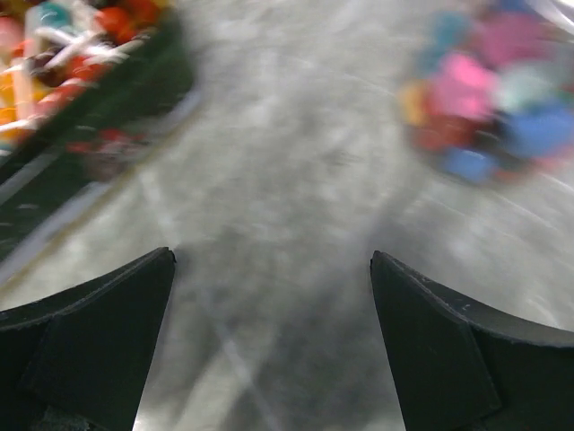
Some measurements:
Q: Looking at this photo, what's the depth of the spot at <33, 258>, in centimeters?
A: around 15.5 centimeters
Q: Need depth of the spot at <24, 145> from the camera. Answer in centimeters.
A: around 11.3 centimeters
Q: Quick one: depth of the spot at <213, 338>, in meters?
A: around 0.154 meters
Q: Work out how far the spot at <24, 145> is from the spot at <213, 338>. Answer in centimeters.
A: around 10.1 centimeters
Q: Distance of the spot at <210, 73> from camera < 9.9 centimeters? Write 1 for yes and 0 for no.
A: 0
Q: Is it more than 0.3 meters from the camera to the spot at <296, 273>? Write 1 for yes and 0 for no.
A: 0
